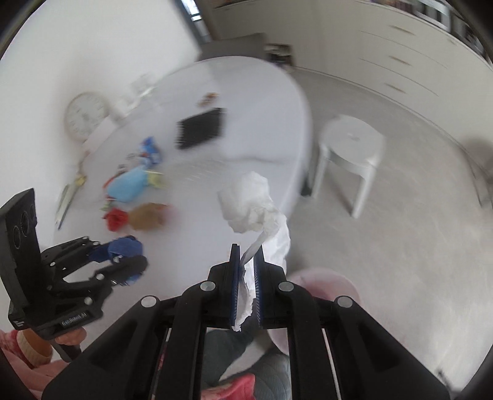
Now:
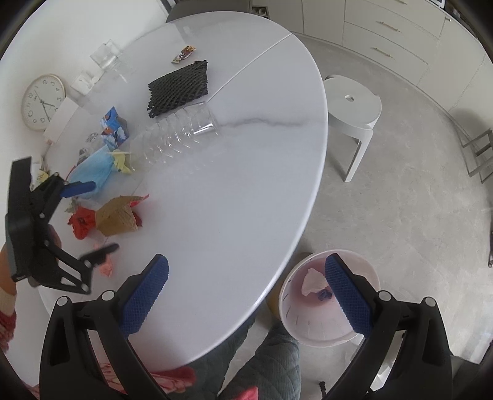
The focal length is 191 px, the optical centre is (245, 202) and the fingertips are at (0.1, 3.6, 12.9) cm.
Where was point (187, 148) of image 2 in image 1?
[203, 175]
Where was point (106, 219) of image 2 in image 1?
[138, 217]
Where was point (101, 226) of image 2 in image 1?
[133, 222]
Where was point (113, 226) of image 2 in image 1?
[142, 223]
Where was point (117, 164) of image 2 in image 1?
[150, 180]
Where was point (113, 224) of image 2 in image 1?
[143, 221]
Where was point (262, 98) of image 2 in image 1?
[259, 141]
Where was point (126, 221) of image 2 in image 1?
[153, 220]
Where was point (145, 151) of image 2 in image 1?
[172, 173]
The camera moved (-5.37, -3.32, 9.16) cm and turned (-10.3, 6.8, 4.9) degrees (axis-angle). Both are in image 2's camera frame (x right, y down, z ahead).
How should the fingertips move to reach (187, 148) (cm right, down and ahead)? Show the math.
In image 1: (203, 175)
Lens distortion: too large to triangulate
Depth by eye ≈ 26.4 cm
Right of the camera ≈ -8.6 cm
Down from the camera ≈ -8.0 cm
Offset = (right, down, depth) − fingertips = (-8.6, -8.0, 26.4) − (0.1, 3.6, 12.9) = (-8.7, -11.6, 13.5) cm
Between the fingers? no
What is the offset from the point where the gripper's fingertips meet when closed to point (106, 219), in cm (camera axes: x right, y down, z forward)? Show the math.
In image 1: (138, 217)
Lens distortion: significant, but it mostly cancels in the depth
With the camera's turn undone = (138, 217) rotated by (10.3, -6.8, -4.9) degrees = (107, 193)
Disparity in y = 193 − 219 = -26 px
Pixels from centre = 193 − 202 = -9 px
Depth = (focal length × move down − pixels from centre × move ahead) / disparity = (191 × (-3.32) − (-9) × 9.16) / (-26) = (-634.12 − (-82.44)) / (-26) = -551.68 / (-26) = 21.2 cm
Right of the camera ≈ -19.3 cm
Down from the camera ≈ 2.4 cm
Offset = (right, down, depth) − fingertips = (-19.3, 2.4, 21.2) − (0.1, 3.6, 12.9) = (-19.4, -1.2, 8.3) cm
Between the fingers? no
